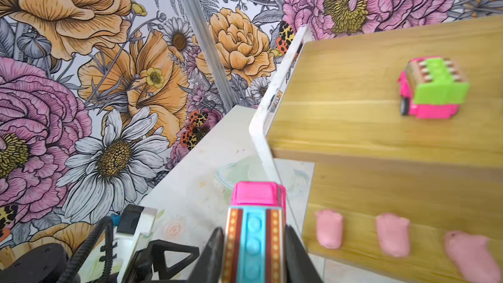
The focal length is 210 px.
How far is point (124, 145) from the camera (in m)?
0.634
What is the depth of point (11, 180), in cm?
46.6
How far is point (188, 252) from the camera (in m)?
0.384
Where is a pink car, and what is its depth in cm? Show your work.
Pixel: (433, 81)
Endpoints: (433, 56), (433, 118)
Span in the image = 118 - 56 = 62 px
Actual span ~ 3.9 cm
Distance from the camera = focal length * actual span / span in the image = 210 * 3.9 / 62 = 13.2 cm
